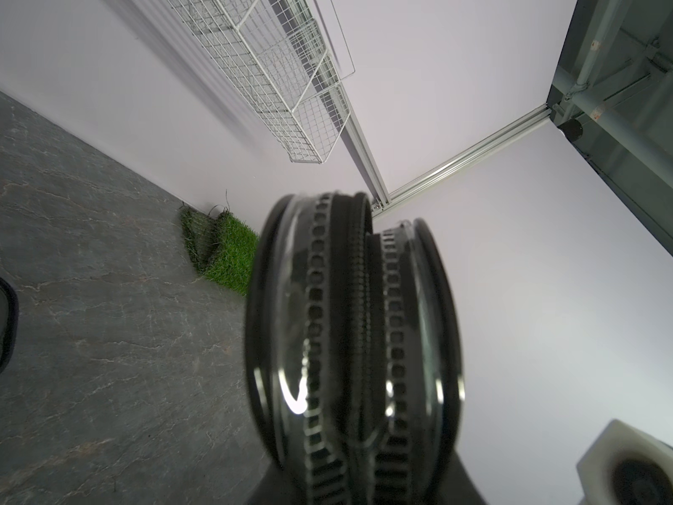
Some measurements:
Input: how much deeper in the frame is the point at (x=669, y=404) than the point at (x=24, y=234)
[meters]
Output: Something like 0.181 metres.
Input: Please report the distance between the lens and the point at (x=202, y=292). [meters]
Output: Its depth is about 0.548 metres.
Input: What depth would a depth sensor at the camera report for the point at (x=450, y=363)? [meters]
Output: Roughly 0.060 metres.
